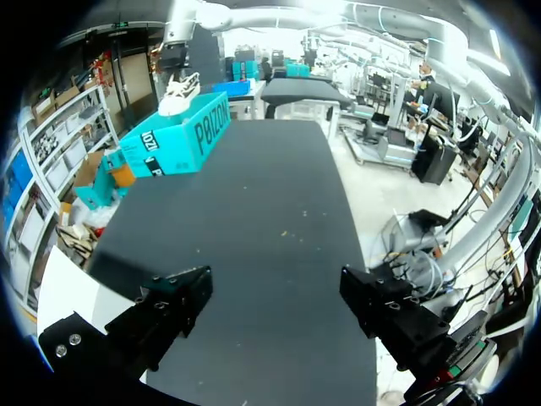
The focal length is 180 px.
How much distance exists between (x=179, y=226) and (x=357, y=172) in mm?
1720

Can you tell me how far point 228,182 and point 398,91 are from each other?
6.991 ft

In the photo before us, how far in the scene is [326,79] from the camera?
206.1cm

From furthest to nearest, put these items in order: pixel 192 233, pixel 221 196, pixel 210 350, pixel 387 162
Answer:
pixel 387 162
pixel 221 196
pixel 192 233
pixel 210 350

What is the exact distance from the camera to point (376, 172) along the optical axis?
167.4cm

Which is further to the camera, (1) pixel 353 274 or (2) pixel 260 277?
(2) pixel 260 277

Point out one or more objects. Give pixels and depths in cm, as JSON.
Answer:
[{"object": "shoebox", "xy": [172, 140], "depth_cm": 40.2}]

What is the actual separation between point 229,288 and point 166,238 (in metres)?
0.18

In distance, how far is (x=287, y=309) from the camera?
250 mm

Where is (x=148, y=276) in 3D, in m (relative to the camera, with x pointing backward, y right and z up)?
(-0.276, -0.258, -0.138)

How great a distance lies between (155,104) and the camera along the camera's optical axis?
8.554 feet

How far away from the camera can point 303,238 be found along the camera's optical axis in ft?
1.11

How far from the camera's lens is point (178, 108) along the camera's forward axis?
1.371ft

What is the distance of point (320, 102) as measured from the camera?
1.15 meters

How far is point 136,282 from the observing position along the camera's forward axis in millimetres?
264

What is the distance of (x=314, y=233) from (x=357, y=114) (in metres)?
3.13

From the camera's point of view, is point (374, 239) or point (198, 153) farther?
point (374, 239)

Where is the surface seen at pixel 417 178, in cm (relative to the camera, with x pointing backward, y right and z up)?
(-165.0, 172.5, 36.3)
